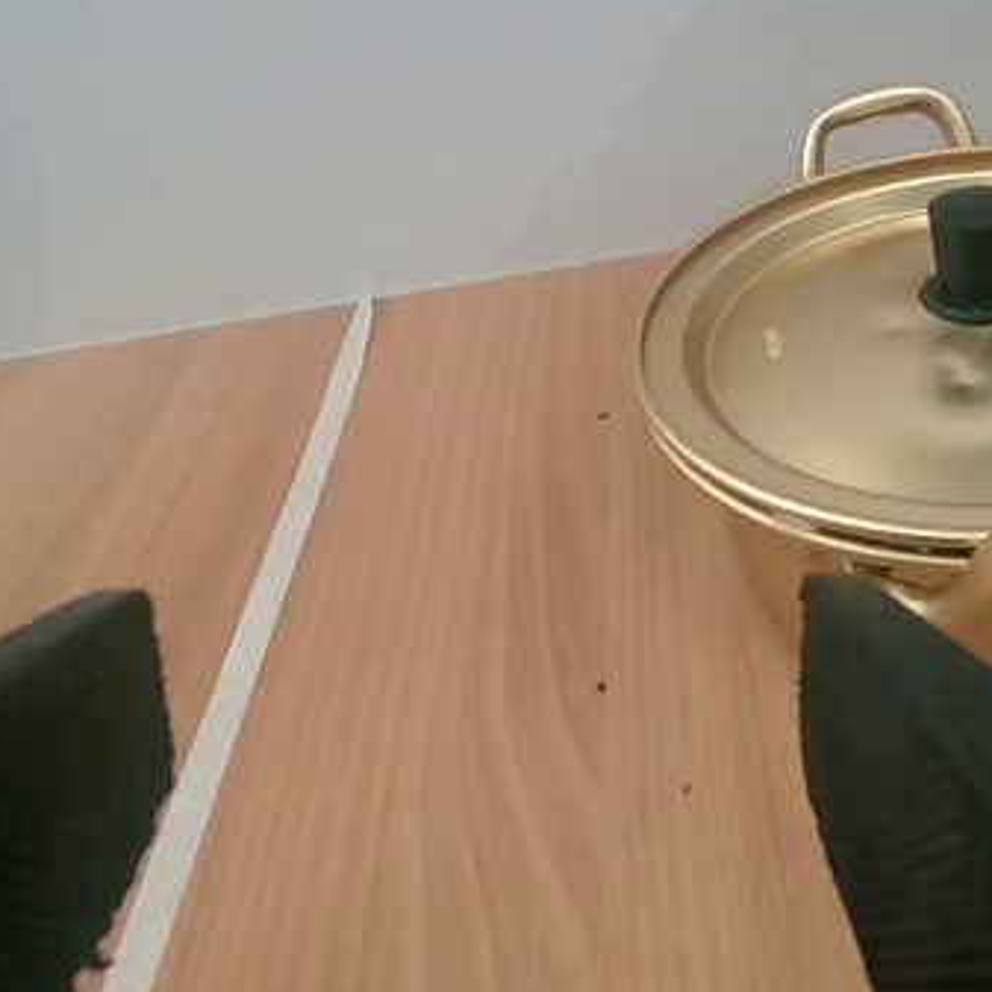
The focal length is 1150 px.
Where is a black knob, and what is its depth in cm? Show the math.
Location: (981, 225)
Endpoints: (980, 186), (980, 325)
Size in the image = 325 − 186 = 139 px
Real size ≈ 3.2 cm
Distance = focal length × real size / size in the image = 1150 × 3.2 / 139 = 26.5 cm
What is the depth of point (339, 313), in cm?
50.3
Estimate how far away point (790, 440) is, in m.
0.255
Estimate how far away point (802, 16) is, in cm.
44.0
